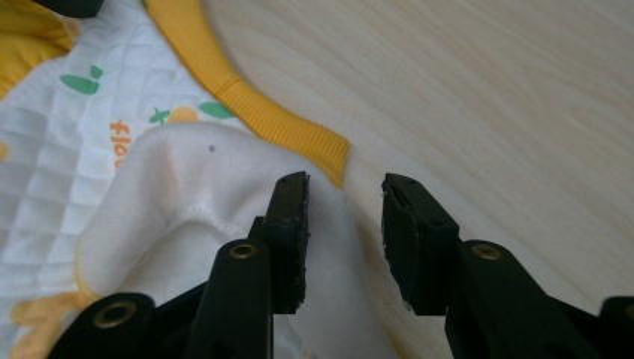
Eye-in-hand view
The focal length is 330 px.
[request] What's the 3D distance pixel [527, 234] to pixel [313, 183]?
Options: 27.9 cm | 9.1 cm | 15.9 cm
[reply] 9.1 cm
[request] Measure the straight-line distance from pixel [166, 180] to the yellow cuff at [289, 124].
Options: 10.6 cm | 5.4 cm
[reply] 5.4 cm
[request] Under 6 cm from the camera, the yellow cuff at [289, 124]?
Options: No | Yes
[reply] No
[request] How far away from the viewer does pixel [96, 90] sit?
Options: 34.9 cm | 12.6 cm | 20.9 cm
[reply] 12.6 cm
